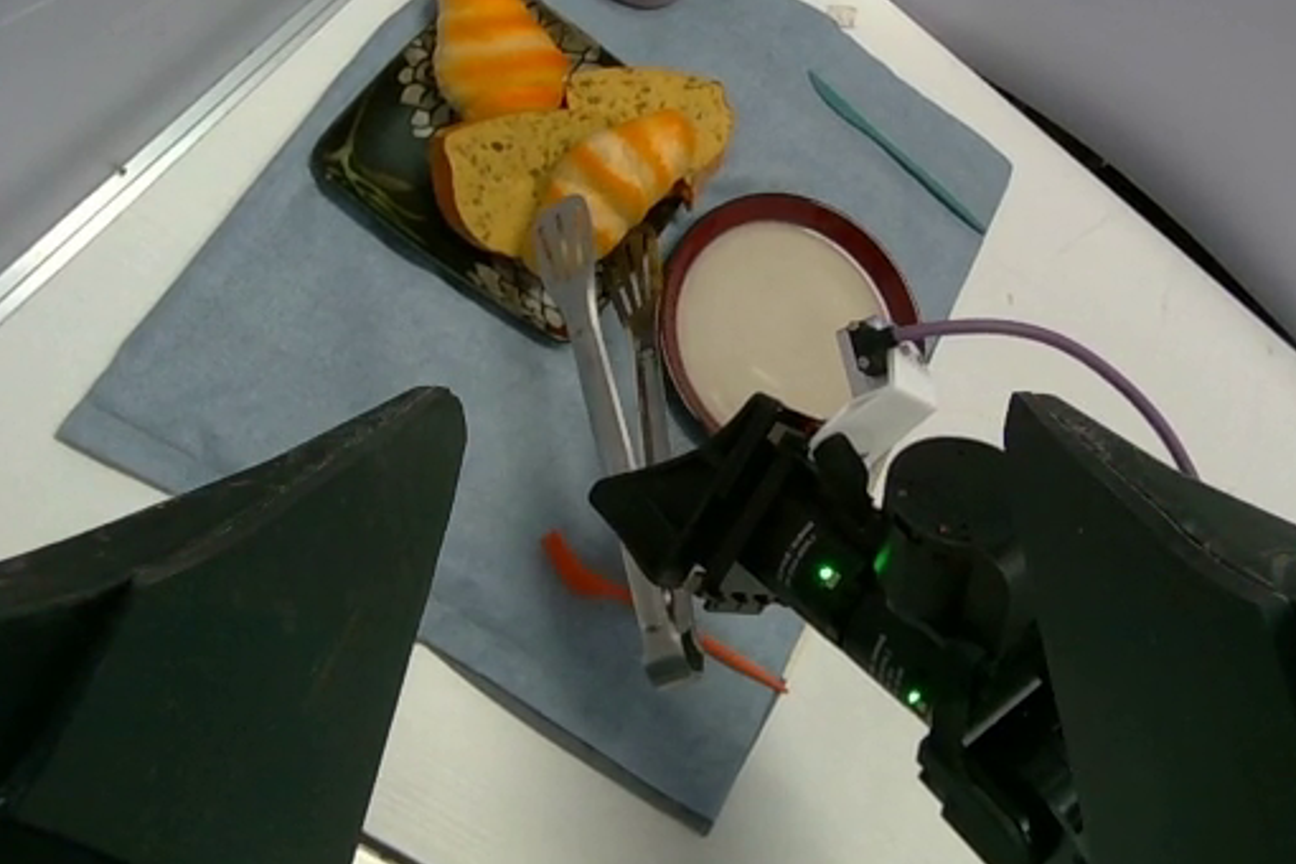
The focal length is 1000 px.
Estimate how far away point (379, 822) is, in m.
0.504
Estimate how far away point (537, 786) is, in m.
0.541
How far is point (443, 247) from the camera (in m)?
0.592
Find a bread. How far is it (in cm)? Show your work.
Location: (499, 67)
Edge pixels: (438, 31), (545, 31)
Span in pixels = 545 - 438 = 107 px
Physical span ≈ 6.4 cm
Distance = focal length * physical span / span in pixels = 1000 * 6.4 / 107 = 59.8 cm
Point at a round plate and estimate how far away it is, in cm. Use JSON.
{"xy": [771, 275], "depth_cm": 69.8}
